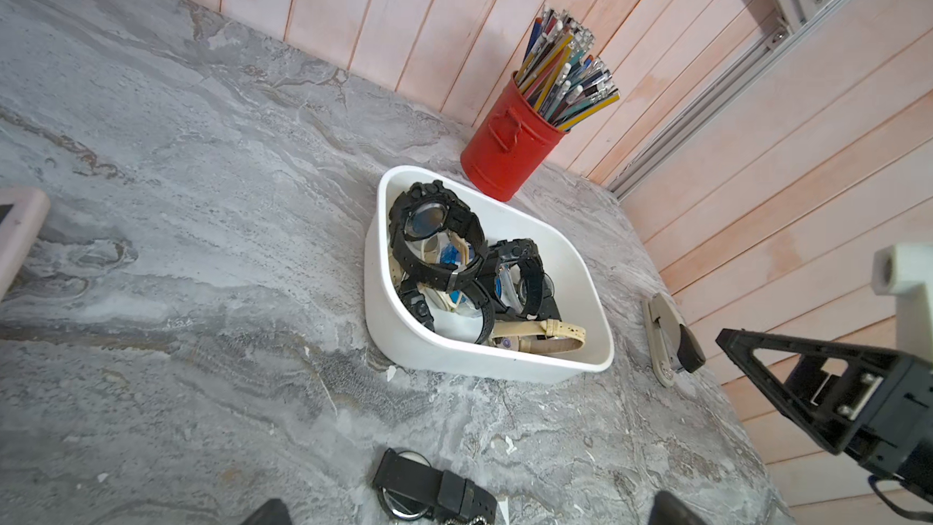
[request] In the wrist camera's image, what's the vertical gap between the red cup located at (513,141) and the gripper's pointing direction?
[reply] 0.056 m up
[request] For the next grasp on the red cup located at (513,141), shift left or shift right?
[reply] Right
[request] Give the horizontal offset in the image from the fingertips to the storage box located at (416,348).
[reply] 0.036 m left
